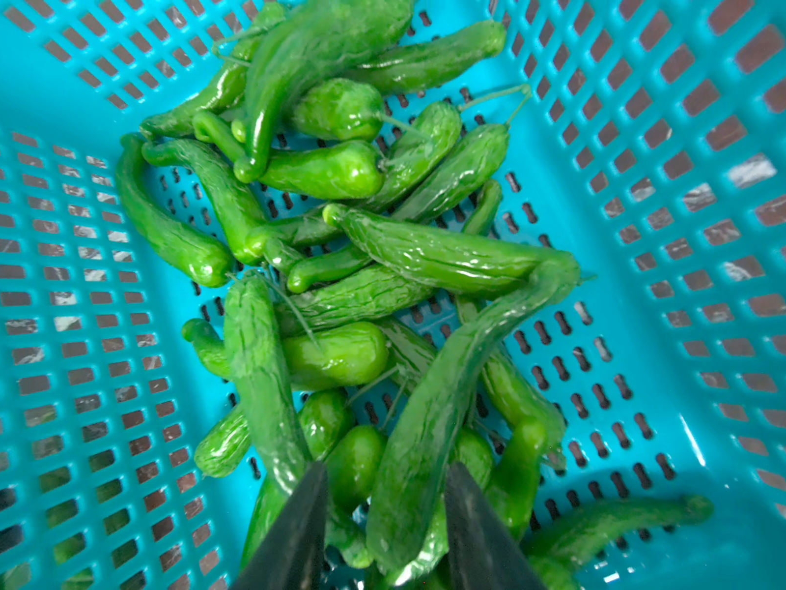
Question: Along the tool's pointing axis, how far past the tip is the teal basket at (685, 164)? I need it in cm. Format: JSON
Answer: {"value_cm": 4.8}

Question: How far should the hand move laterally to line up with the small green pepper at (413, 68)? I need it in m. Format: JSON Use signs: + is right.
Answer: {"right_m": 0.012}

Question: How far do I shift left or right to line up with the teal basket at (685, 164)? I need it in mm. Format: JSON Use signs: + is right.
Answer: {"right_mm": 94}

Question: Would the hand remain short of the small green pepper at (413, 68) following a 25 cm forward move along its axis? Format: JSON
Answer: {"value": false}

